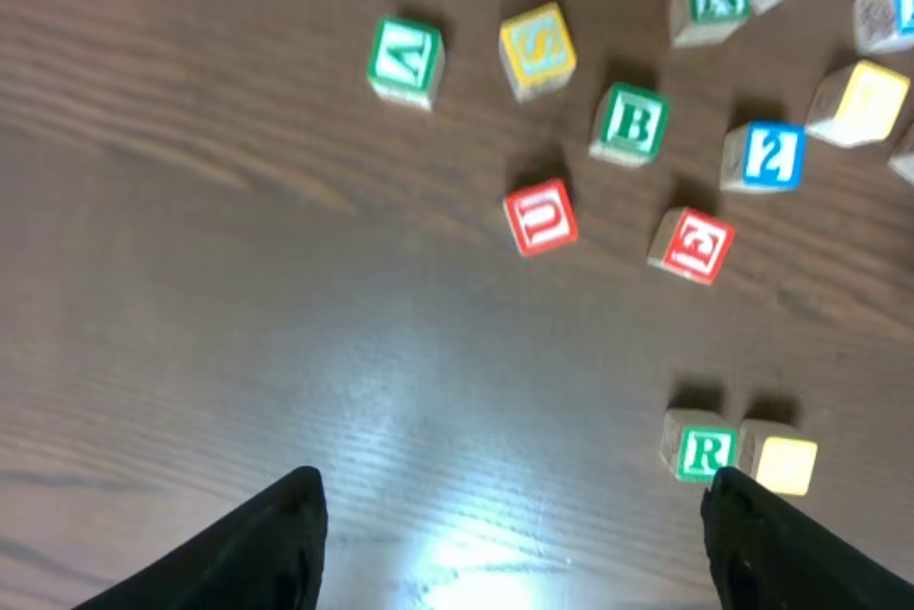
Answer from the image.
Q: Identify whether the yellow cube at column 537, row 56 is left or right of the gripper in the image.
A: right
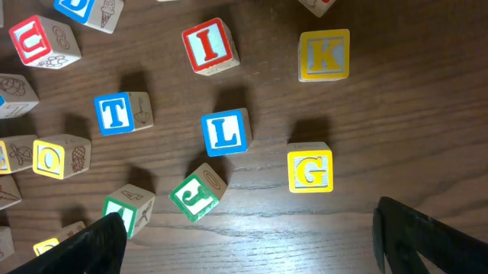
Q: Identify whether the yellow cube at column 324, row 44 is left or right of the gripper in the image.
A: right
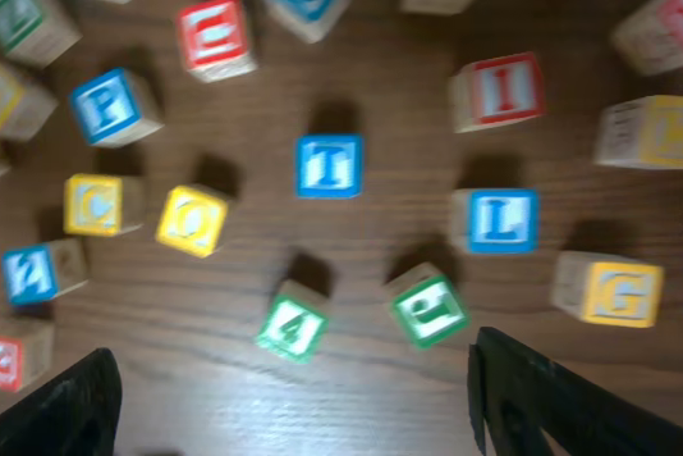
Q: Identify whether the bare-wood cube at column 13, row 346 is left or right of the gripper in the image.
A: left
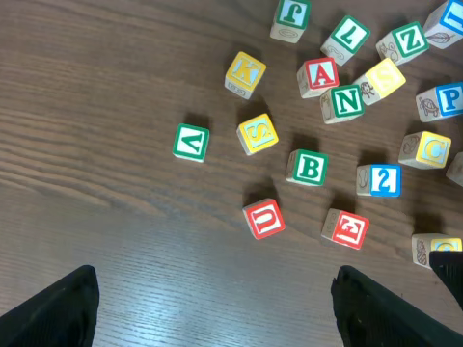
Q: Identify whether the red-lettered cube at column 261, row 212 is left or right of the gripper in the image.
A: right
